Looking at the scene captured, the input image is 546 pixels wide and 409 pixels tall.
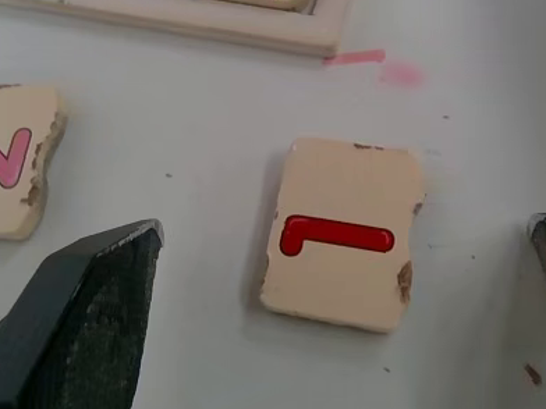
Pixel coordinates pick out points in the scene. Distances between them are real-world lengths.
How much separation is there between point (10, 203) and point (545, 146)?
110 millimetres

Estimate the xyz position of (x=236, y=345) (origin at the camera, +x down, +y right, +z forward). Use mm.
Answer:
(26, -7, 101)

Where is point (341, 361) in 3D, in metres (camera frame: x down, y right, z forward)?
(0.028, 0.012, 0.098)

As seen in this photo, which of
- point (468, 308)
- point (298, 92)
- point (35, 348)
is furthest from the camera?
point (298, 92)

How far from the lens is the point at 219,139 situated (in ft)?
0.388

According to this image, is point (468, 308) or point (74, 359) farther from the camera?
point (468, 308)

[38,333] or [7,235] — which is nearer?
[38,333]

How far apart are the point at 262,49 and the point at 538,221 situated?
0.070 metres

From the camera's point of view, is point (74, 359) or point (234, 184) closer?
point (74, 359)

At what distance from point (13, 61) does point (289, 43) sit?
0.066m

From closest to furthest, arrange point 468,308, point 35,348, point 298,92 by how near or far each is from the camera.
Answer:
point 35,348 → point 468,308 → point 298,92

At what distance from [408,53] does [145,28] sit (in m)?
0.063

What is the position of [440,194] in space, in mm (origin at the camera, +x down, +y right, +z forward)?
(-2, 34, 109)

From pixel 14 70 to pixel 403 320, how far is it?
10.4 centimetres

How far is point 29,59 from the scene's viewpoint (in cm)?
13.1

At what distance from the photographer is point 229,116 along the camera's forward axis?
0.395 feet

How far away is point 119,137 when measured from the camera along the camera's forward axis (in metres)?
0.121

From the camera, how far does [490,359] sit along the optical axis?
0.314 ft

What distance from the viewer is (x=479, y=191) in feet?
0.354

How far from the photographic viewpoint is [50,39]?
0.133 metres

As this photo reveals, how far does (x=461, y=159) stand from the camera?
0.365 feet

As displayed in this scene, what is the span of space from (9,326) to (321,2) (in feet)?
0.318

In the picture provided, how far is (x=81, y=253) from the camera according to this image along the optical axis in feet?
0.259
